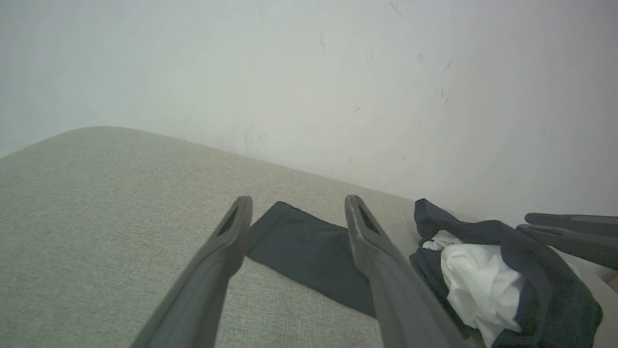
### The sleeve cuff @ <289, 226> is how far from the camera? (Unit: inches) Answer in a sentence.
The distance between the lens and the sleeve cuff @ <289, 226> is 11.3 in.

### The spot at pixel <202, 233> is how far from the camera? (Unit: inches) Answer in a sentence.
The distance between the lens and the spot at pixel <202, 233> is 9.9 in.

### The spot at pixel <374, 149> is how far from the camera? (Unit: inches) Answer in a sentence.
The distance between the lens and the spot at pixel <374, 149> is 23.1 in.

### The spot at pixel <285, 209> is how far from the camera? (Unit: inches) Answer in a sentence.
The distance between the lens and the spot at pixel <285, 209> is 12.4 in.

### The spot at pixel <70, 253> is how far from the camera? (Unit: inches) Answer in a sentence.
The distance between the lens and the spot at pixel <70, 253> is 7.8 in.

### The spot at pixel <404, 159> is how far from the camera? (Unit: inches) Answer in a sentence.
The distance between the lens and the spot at pixel <404, 159> is 23.5 in.

